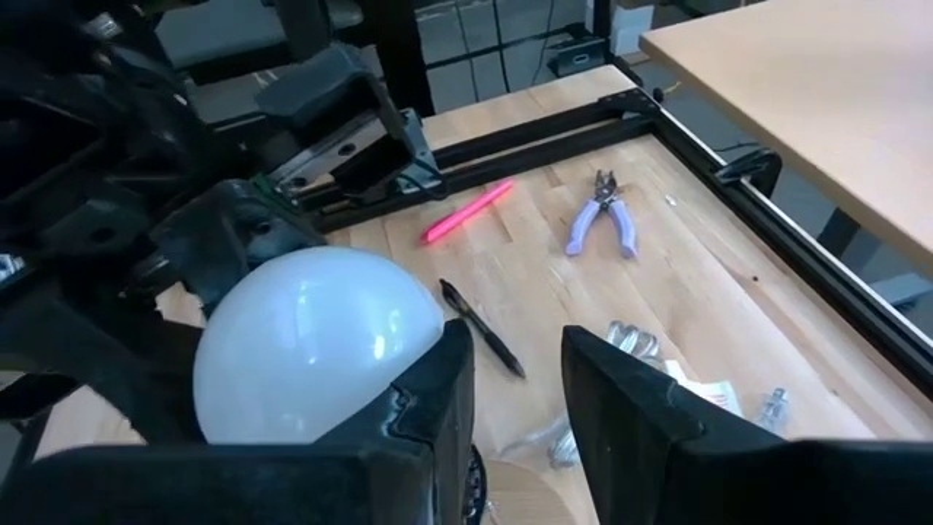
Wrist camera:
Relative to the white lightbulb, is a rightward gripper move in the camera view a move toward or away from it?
away from
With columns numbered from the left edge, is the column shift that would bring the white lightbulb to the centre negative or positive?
positive
